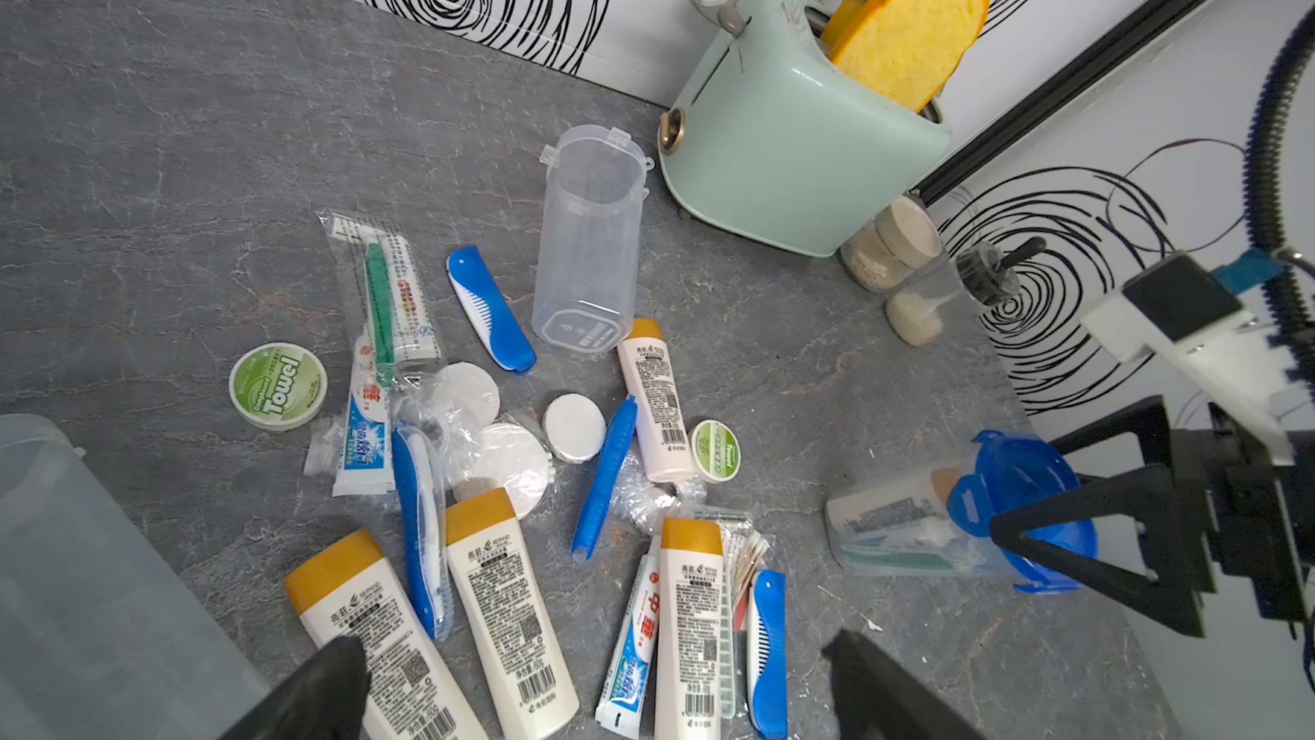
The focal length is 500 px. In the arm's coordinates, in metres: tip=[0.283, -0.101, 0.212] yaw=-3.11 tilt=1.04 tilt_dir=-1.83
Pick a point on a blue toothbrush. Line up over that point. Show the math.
Blue toothbrush: pixel (482, 300)
Going straight down, the gripper lands at: (426, 659)
Gap right in the picture ~ 0.009 m
Gap up in the picture ~ 0.209 m
Picture right, in the arm's axes = (cos(yaw), sin(yaw)) = (cos(-3.11), sin(-3.11)) = (-1.000, -0.032)
Picture up, in the arm's axes = (-sin(yaw), cos(yaw)) = (0.032, -1.000)
Move = gap right * picture right + gap up * picture up = 0.009 * (-1.000, -0.032) + 0.209 * (0.032, -1.000) = (-0.002, -0.209) m
Goal = tip + move = (0.283, -0.101) + (-0.002, -0.209) = (0.281, -0.310) m
Length of the move = sqrt((-0.002)**2 + (-0.209)**2) = 0.209 m
Lined up already (within 0.02 m)? 0.209 >= 0.02, so no
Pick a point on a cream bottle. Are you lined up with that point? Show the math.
Cream bottle: pixel (527, 673)
Going straight down, the gripper lands at: (426, 659)
Gap right in the picture ~ 0.051 m
Gap up in the picture ~ -0.007 m
Picture right, in the arm's axes = (cos(yaw), sin(yaw)) = (cos(-3.11), sin(-3.11)) = (-1.000, -0.032)
Picture up, in the arm's axes = (-sin(yaw), cos(yaw)) = (0.032, -1.000)
Move = gap right * picture right + gap up * picture up = 0.051 * (-1.000, -0.032) + (-0.007) * (0.032, -1.000) = (-0.051, 0.005) m
Goal = tip + move = (0.283, -0.101) + (-0.051, 0.005) = (0.232, -0.096) m
Length of the move = sqrt((-0.051)**2 + 0.005**2) = 0.051 m
Lined up (within 0.02 m)? 0.051 >= 0.02, so no
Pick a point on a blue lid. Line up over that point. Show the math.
Blue lid: pixel (1024, 471)
Going straight down, the gripper lands at: (426, 659)
Gap right in the picture ~ 0.319 m
Gap up in the picture ~ 0.094 m
Picture right, in the arm's axes = (cos(yaw), sin(yaw)) = (cos(-3.11), sin(-3.11)) = (-1.000, -0.032)
Picture up, in the arm's axes = (-sin(yaw), cos(yaw)) = (0.032, -1.000)
Move = gap right * picture right + gap up * picture up = 0.319 * (-1.000, -0.032) + 0.094 * (0.032, -1.000) = (-0.316, -0.104) m
Goal = tip + move = (0.283, -0.101) + (-0.316, -0.104) = (-0.033, -0.205) m
Length of the move = sqrt((-0.316)**2 + (-0.104)**2) = 0.333 m
Lined up already (within 0.02 m)? 0.333 >= 0.02, so no
